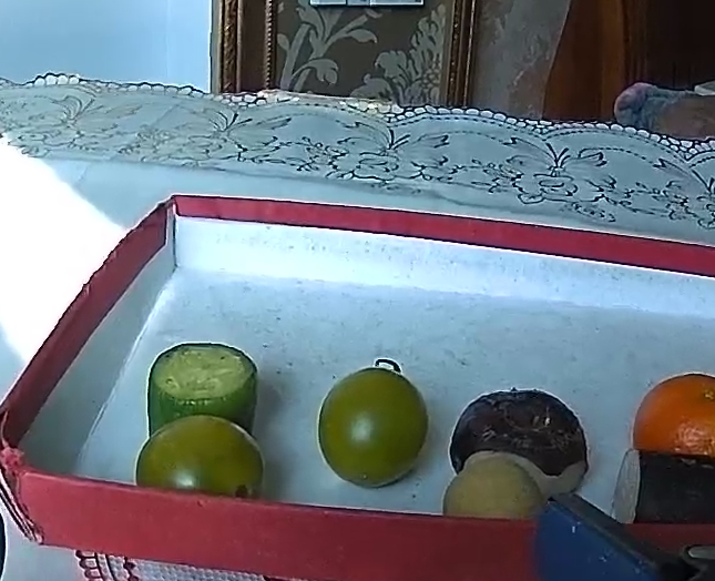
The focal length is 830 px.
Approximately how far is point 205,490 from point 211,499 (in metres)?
0.015

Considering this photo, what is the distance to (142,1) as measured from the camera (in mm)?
863

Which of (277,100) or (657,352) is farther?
(277,100)

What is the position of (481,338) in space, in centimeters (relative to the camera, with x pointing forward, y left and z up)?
(33.6, -5.1, -1.9)

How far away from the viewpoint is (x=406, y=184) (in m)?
0.504

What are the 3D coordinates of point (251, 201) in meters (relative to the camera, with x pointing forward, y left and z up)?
(0.359, 0.046, 0.039)

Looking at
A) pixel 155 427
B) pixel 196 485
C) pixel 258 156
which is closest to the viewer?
pixel 196 485

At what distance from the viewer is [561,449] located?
0.237 m

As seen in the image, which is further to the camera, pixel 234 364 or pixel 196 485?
pixel 234 364

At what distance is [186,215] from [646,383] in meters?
0.206

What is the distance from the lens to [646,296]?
36.8 centimetres

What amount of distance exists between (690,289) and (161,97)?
1.519ft

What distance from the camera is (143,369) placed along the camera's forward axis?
0.956 feet

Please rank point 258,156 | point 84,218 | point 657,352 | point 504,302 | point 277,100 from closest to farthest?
1. point 657,352
2. point 504,302
3. point 84,218
4. point 258,156
5. point 277,100

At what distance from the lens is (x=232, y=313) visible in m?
0.338

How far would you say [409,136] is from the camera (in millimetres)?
607

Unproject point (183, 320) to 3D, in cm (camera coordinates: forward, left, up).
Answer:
(32.6, 6.9, -1.2)

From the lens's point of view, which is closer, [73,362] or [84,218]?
[73,362]

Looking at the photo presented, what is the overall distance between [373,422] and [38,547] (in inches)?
3.95

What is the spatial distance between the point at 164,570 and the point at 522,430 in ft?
0.360

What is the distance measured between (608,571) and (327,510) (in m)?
0.093

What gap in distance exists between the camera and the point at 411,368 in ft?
1.027

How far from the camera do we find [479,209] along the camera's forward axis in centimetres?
47.6
